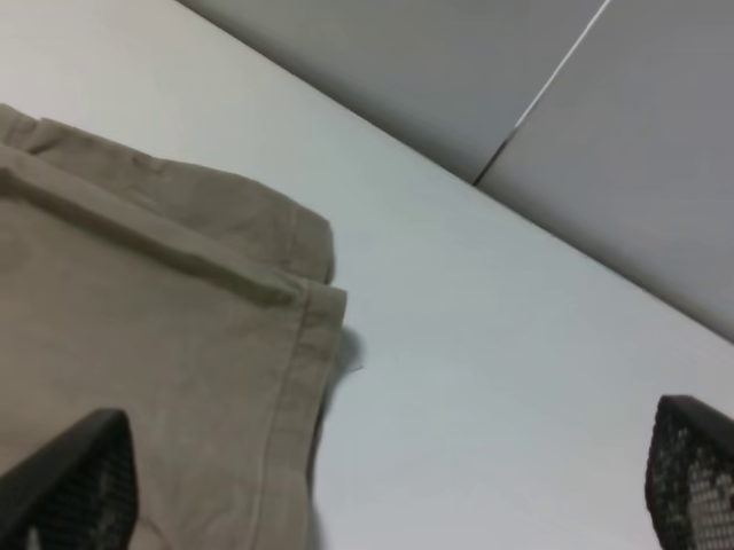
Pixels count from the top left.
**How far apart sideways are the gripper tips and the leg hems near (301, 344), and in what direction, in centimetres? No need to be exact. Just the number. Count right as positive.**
-4

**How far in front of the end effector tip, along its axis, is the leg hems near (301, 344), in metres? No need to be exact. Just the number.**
0.23

